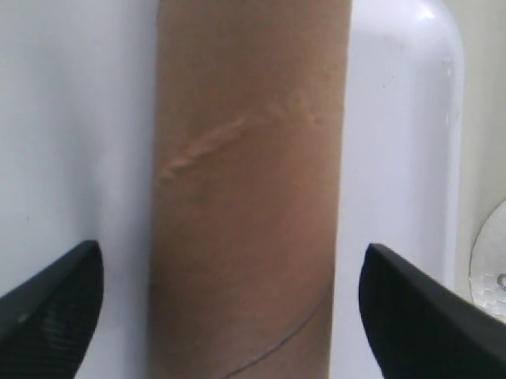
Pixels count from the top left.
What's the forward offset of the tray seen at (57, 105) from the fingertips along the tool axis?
approximately 1.6 cm

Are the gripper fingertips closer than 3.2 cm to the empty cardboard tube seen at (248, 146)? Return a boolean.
false

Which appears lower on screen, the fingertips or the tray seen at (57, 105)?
the fingertips

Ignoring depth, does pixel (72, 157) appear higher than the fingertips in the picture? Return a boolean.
true

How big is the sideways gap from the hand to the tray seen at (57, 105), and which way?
left by 5.1 cm

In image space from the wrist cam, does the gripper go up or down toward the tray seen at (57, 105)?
up

